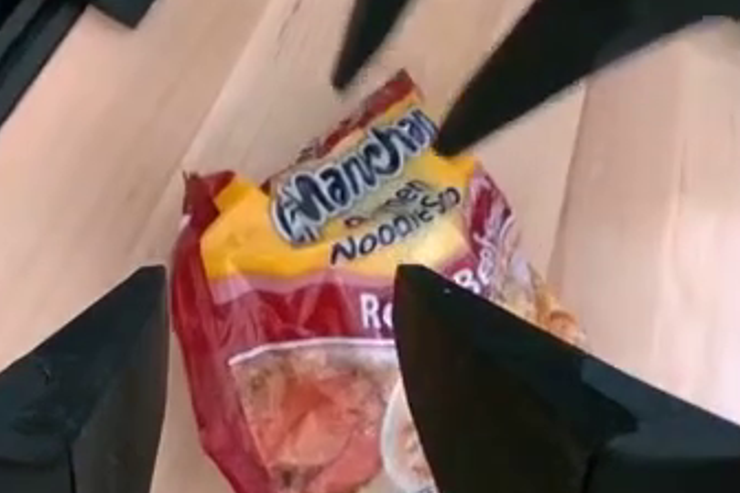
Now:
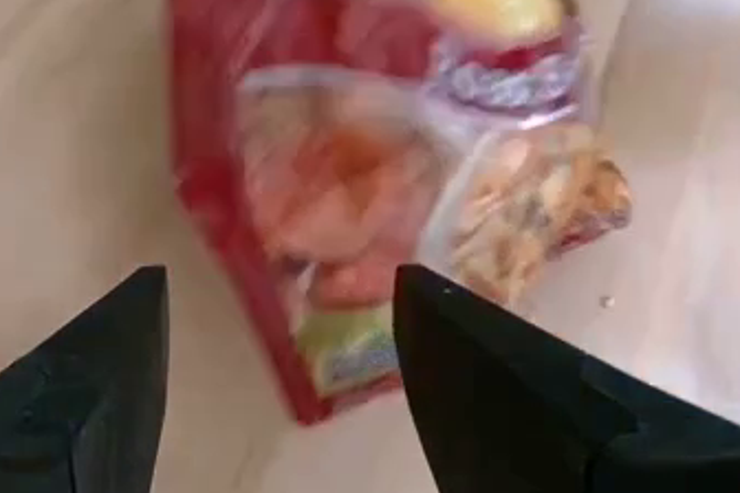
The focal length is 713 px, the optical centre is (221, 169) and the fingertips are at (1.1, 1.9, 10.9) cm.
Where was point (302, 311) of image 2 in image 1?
out of view
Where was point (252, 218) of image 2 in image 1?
[255, 448]
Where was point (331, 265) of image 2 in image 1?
[316, 469]
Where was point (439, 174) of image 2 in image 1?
[380, 391]
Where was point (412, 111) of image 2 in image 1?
[349, 355]
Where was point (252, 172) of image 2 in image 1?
[248, 416]
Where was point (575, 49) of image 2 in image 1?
[488, 251]
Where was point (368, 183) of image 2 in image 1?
[333, 406]
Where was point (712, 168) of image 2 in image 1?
[683, 269]
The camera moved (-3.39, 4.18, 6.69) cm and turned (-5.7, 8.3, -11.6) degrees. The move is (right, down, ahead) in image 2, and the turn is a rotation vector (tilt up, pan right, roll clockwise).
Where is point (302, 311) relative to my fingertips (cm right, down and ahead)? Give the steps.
In image 1: out of view, so can't triangulate
Estimated depth ≈ 12.1 cm
Right of the camera = (x - centre x) · depth / focal length = (302 - 221) · 12.1 / 713 = 1.4 cm
Down from the camera = (y - centre y) · depth / focal length = (311 - 169) · 12.1 / 713 = 2.4 cm
Offset = (right, down, depth) - fingertips = (1.4, 2.4, 12.1) - (1.1, 1.9, 10.9) = (0.3, 0.5, 1.2) cm
Between the fingers? maybe
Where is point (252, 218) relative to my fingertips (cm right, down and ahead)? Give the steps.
In image 1: (255, 448)
Lens distortion: small
Corrected for the turn = (255, 448) rotated by (5.7, -8.3, 11.6) degrees = (104, 362)
Disparity in x = 104 - 252 = -148 px
Pixels from centre = 104 - 221 = -117 px
Depth = (focal length · move right - pixels from centre · move ahead) / disparity = (713 · (-3.39) - (-117) · 6.69) / (-148) = (-2417.07 - (-782.73)) / (-148) = -1634.34 / (-148) = 11.0 cm
Right of the camera = (x - centre x) · depth / focal length = (252 - 221) · 11.0 / 713 = 0.5 cm
Down from the camera = (y - centre y) · depth / focal length = (218 - 169) · 11.0 / 713 = 0.8 cm
Offset = (right, down, depth) - fingertips = (0.5, 0.8, 11.0) - (1.1, 1.9, 10.9) = (-0.6, -1.1, 0.1) cm
Between the fingers? maybe
